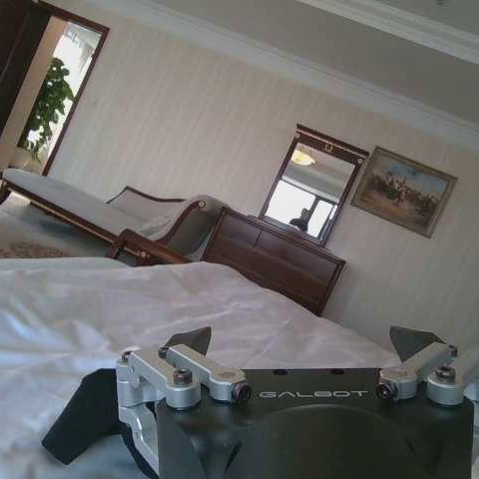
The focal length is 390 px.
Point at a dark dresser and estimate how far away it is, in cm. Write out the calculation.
Pixel: (288, 264)
Edges: (214, 230), (332, 286)
Size in the image = √((332 - 214)² + (286 - 230)²) = 131 px
Actual size ≈ 110.8 cm
Depth = focal length × actual size / size in the image = 390 × 110.8 / 131 = 329.9 cm
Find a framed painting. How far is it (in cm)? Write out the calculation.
Pixel: (401, 190)
Edges: (364, 174), (443, 208)
Size in the image = √((443 - 364)² + (208 - 174)²) = 86 px
Actual size ≈ 77.3 cm
Depth = focal length × actual size / size in the image = 390 × 77.3 / 86 = 350.5 cm
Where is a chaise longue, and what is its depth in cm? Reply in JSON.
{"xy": [120, 214], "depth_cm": 366.2}
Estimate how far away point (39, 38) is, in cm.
424.1
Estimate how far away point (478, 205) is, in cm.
351.8
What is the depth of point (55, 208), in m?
3.305
